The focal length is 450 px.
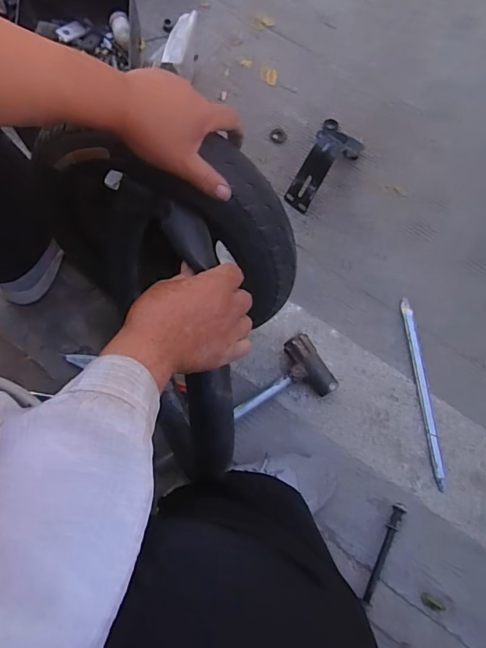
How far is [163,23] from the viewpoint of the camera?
918mm

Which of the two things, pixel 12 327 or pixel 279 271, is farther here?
pixel 12 327

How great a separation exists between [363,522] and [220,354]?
0.397 m

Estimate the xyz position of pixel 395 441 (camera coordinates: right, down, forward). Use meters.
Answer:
(0.227, 0.175, 0.667)

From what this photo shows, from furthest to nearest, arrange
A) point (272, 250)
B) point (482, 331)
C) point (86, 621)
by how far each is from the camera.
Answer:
point (482, 331)
point (272, 250)
point (86, 621)

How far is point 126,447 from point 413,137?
0.825 metres

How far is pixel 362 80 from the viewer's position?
2.942 feet

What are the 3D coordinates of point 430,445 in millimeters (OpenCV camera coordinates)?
(278, 181, 664)

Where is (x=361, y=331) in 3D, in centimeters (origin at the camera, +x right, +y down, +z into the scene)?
(19.3, 1.3, 72.5)

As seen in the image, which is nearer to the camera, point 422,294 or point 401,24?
point 422,294

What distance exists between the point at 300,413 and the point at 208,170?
1.327ft

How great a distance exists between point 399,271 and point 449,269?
89 mm

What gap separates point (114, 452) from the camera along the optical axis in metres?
0.267

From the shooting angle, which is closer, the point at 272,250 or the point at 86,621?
the point at 86,621

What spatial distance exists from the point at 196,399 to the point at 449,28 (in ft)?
3.315

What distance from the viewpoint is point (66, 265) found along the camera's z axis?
742 mm

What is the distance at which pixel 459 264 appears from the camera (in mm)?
769

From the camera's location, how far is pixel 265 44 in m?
0.911

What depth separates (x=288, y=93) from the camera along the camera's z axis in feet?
2.872

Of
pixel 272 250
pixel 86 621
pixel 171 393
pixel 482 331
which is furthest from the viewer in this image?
pixel 482 331

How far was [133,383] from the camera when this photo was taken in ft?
1.004

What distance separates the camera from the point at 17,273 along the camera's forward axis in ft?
2.162

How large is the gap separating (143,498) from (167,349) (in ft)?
0.387
